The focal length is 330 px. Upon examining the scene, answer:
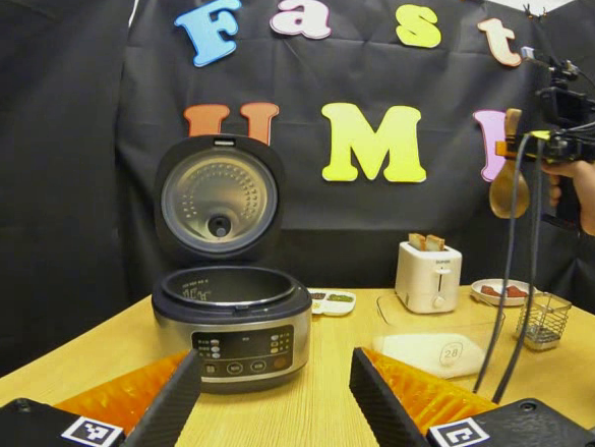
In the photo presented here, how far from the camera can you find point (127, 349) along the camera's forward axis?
476mm

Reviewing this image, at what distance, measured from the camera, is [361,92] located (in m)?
0.990

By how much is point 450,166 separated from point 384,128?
266mm

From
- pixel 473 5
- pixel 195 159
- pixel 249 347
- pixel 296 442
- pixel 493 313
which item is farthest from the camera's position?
pixel 473 5

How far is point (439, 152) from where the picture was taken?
39.44 inches

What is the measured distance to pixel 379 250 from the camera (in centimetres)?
103.0

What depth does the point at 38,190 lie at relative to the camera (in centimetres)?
70.7

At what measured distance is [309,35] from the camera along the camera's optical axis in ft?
3.194

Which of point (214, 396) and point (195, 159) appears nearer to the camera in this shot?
point (214, 396)

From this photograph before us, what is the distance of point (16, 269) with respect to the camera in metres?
0.638

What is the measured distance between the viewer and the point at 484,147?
96.0 centimetres

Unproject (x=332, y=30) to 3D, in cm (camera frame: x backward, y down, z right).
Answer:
(-96.5, -78.2, 12.9)

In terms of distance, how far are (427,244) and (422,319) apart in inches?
8.47

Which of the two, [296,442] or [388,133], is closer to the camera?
[296,442]

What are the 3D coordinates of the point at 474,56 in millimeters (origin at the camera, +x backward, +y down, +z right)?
(-931, -701, 671)

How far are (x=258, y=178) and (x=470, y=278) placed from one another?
869mm

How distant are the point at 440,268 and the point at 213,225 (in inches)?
19.67

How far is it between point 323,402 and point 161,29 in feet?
4.605

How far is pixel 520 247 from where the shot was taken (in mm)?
928

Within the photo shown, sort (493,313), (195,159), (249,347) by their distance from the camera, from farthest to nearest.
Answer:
(493,313)
(195,159)
(249,347)

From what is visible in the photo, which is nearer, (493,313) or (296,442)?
(296,442)

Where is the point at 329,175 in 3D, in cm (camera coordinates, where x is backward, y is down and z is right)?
(-101.8, -17.2, 10.1)

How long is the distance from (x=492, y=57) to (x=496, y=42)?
9.7 cm
